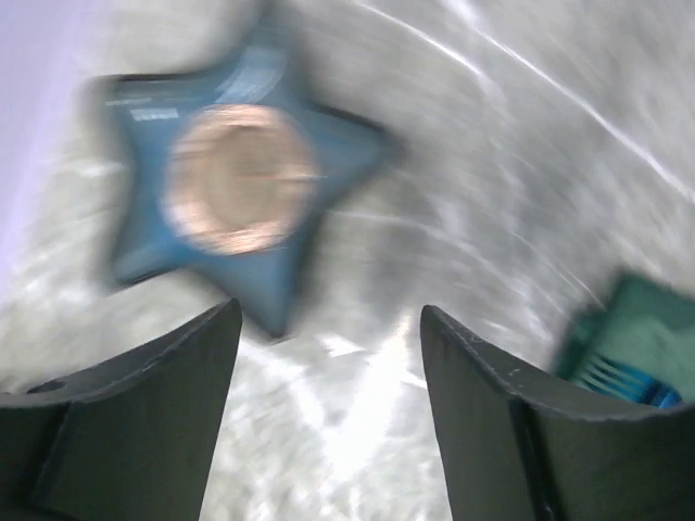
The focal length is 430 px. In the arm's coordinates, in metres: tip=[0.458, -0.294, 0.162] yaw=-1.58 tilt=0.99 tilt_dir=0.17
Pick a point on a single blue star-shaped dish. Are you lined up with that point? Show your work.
Single blue star-shaped dish: pixel (234, 185)
Going straight down, the gripper lands at: (394, 306)
Offset right in the image ≈ -0.112 m
Offset up in the image ≈ 0.085 m
Image right, in the arm's axes = (cos(yaw), sin(yaw)) = (cos(-1.58), sin(-1.58)) = (-0.009, -1.000)
Image up, in the arm's axes = (-sin(yaw), cos(yaw)) = (1.000, -0.009)
Move = offset right × image right + offset up × image up = -0.112 × (-0.009, -1.000) + 0.085 × (1.000, -0.009) = (0.086, 0.111) m
Goal = tip + move = (0.458, -0.294) + (0.086, 0.111) = (0.544, -0.183) m
Distance to move = √(0.086² + 0.111²) = 0.140 m
Lined up (within 0.02 m)? 0.140 ≥ 0.02, so no
